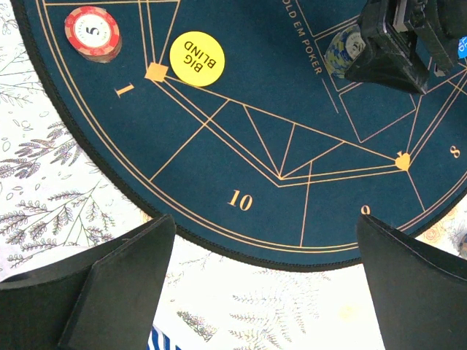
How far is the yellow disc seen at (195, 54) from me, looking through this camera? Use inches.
11.5
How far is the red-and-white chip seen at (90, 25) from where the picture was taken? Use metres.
0.256
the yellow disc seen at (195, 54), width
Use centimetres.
5.1
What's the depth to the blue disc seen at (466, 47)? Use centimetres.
38.8
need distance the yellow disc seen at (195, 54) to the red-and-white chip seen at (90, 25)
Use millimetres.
87
